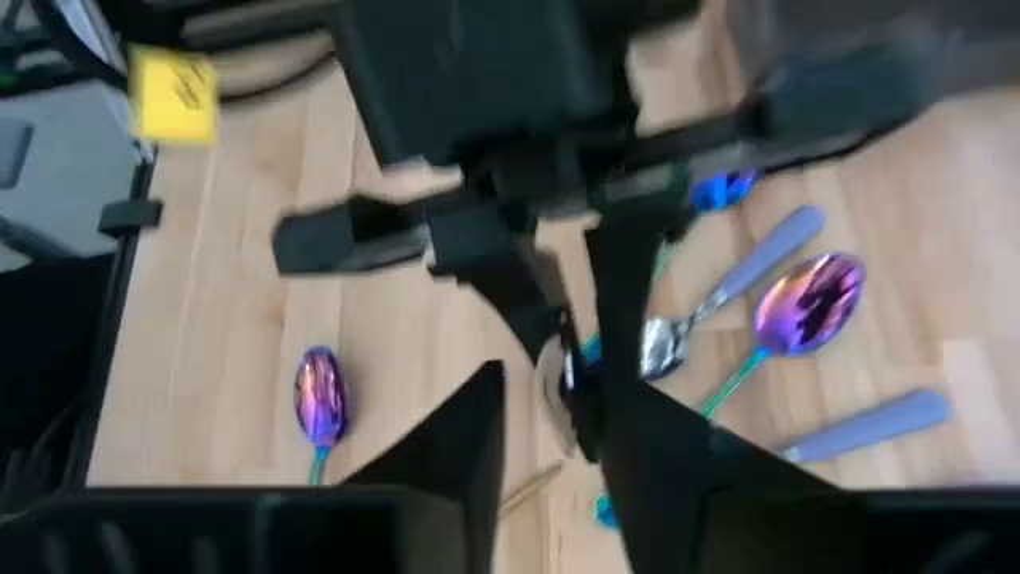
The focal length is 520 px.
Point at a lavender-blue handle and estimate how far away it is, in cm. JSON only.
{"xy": [799, 228], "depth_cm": 32.4}
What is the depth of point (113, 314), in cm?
42.3
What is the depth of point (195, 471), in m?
0.361
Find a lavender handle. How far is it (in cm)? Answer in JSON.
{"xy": [915, 412], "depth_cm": 27.7}
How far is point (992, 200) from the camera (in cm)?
30.9
